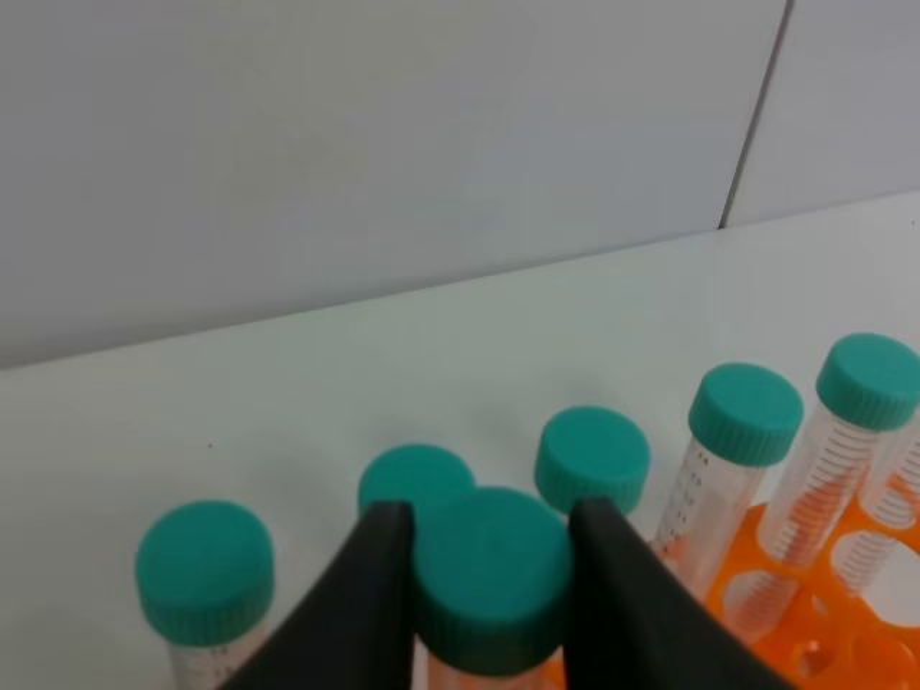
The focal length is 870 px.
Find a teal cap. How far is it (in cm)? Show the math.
Position in the image: (203, 568)
Opposite edges: (200, 502), (208, 646)
Span in the image = √((208 − 200)² + (646 − 502)²) = 144 px
Real span ≈ 2.3 cm
Distance from the camera = focal length × real span / span in the image = 870 × 2.3 / 144 = 13.9 cm
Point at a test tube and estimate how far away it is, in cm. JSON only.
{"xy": [745, 410], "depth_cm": 17.9}
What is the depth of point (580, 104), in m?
0.388
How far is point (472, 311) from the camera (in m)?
0.409
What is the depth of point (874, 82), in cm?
45.9
